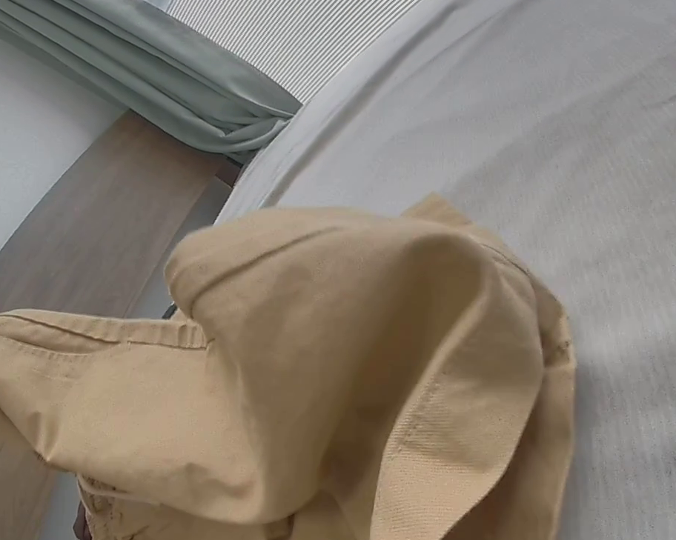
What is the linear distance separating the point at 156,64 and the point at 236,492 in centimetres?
137.9

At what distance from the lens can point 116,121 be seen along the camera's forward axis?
1.21 m

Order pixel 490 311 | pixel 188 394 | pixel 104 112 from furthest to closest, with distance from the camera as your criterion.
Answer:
pixel 104 112 → pixel 188 394 → pixel 490 311

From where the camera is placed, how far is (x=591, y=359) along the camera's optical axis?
0.10 metres

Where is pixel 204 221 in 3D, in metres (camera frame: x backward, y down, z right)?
(-1.251, -0.167, -0.436)

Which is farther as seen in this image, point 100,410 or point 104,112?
point 104,112

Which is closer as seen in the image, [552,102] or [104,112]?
[552,102]

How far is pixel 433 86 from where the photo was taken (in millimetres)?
358

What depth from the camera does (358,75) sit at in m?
0.77

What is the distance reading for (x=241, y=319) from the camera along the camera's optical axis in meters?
0.10

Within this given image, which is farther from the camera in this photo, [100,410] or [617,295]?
[100,410]

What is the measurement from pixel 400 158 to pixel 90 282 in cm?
96.1

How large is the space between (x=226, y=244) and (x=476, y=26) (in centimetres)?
42.1

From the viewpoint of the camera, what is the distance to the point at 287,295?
96 mm

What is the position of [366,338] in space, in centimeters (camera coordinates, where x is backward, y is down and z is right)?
(-9.5, 1.7, 0.7)

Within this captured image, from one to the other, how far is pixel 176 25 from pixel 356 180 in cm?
115.2

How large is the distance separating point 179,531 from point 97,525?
11.0cm

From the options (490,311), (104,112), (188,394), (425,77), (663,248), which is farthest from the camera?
(104,112)

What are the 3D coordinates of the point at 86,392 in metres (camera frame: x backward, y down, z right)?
(-0.200, 0.066, -0.152)

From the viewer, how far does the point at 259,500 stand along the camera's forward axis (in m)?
0.13

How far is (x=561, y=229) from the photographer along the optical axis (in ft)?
0.47

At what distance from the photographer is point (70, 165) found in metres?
1.09

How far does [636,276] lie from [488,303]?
0.229ft
